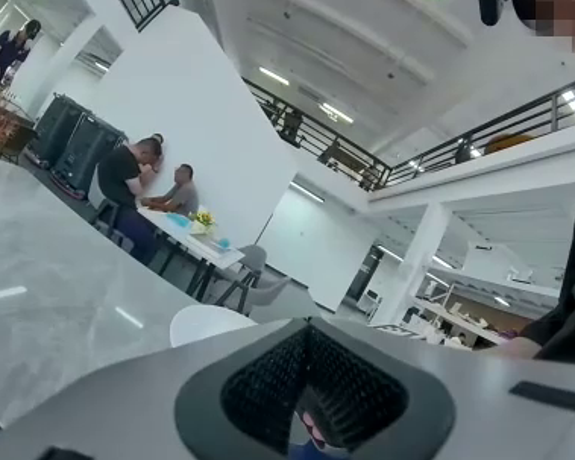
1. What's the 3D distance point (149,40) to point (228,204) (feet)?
approx. 11.5 feet
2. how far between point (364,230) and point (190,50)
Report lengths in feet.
approx. 18.1 feet
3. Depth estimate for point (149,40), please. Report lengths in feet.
approx. 9.9 feet
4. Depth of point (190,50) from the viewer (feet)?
approx. 10.1 feet
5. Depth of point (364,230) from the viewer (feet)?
approx. 19.0 feet
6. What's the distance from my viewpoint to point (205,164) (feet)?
approx. 10.2 feet
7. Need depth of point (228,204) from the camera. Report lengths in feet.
approx. 10.4 feet
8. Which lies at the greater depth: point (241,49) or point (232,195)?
point (241,49)
